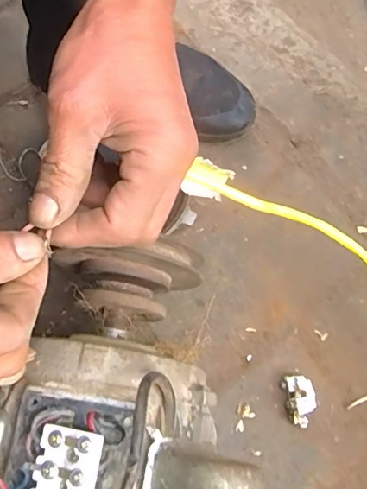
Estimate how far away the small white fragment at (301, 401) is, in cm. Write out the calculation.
Endpoints: (294, 373), (305, 428)
Physical size ≈ 4.8 cm
Size in pixels = √((305 - 294)² + (428 - 373)²) = 56 px
Focal length ≈ 490 px
Distance = focal length · physical size / size in pixels = 490 · 4.8 / 56 = 42.0 cm
